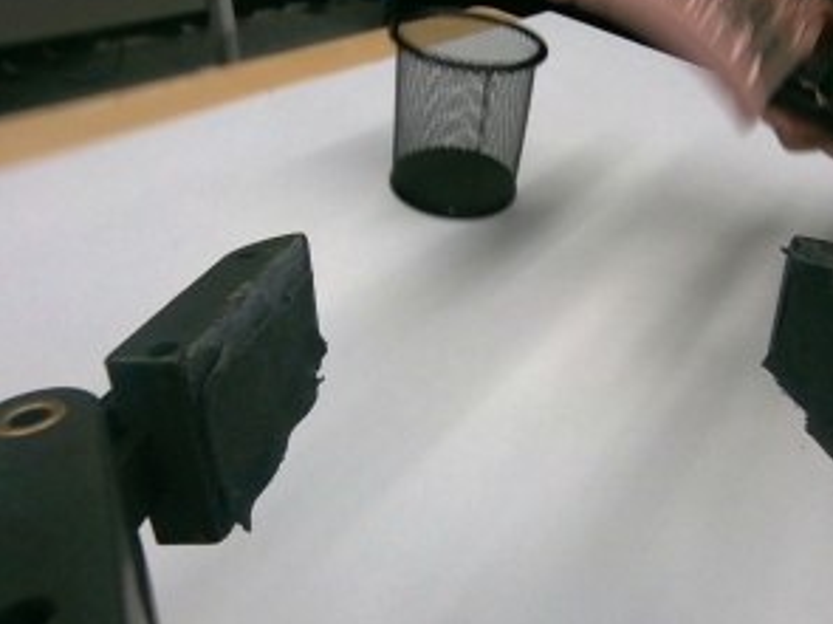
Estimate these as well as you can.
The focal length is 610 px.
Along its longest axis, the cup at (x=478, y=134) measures 5.0 inches.
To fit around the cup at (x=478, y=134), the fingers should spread 3.0 inches.
